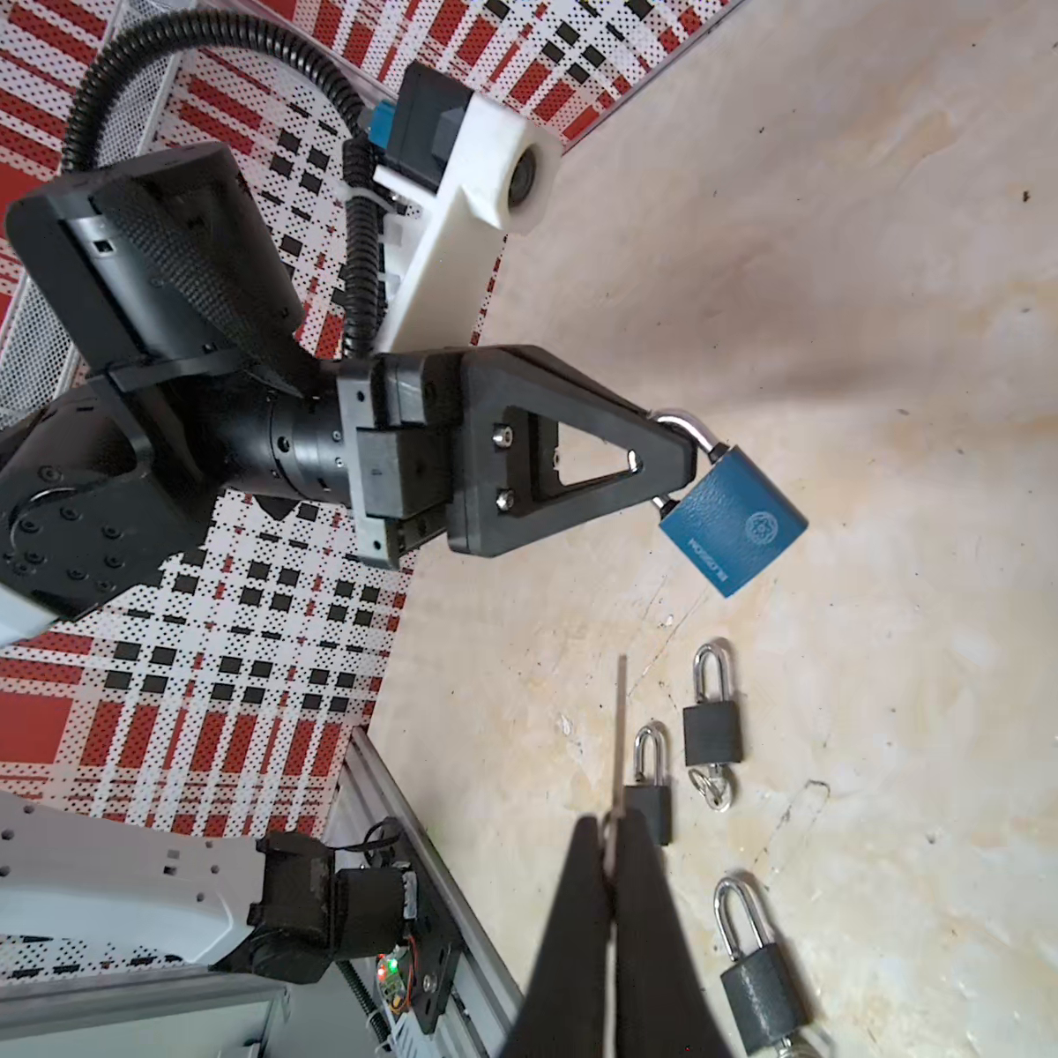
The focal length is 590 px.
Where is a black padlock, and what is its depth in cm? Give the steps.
Location: (770, 1011)
Endpoints: (721, 977), (783, 956)
Size in the image = √((783 - 721)² + (977 - 956)²) = 65 px
Real size ≈ 2.9 cm
Depth = focal length · real size / size in the image = 590 · 2.9 / 65 = 26.3 cm
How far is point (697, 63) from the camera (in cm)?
51.3
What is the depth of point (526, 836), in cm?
42.4
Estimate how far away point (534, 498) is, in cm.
22.4
